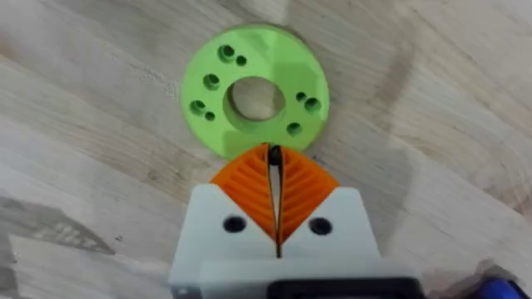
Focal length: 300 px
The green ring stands 33 millimetres high.
